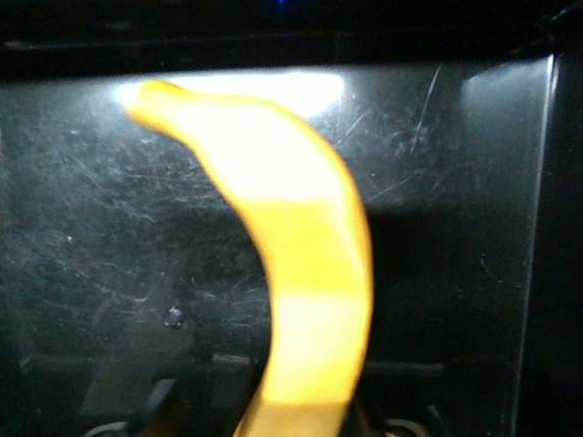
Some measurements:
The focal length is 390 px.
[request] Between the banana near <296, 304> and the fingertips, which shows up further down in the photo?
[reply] the fingertips
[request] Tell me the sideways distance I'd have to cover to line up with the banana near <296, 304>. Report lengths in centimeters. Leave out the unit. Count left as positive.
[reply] -1.3
